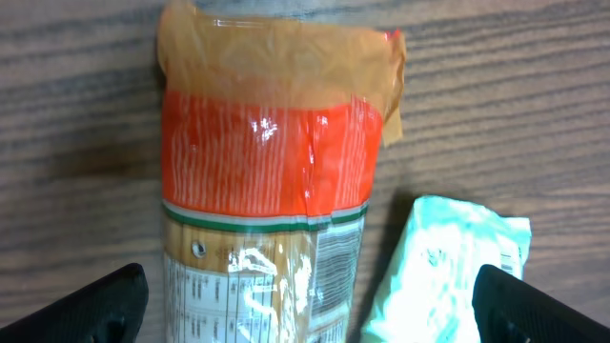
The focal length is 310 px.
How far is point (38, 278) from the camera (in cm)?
12.6
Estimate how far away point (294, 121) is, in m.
0.102
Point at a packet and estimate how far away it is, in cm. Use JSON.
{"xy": [284, 90], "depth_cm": 10.2}
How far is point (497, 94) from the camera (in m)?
0.159
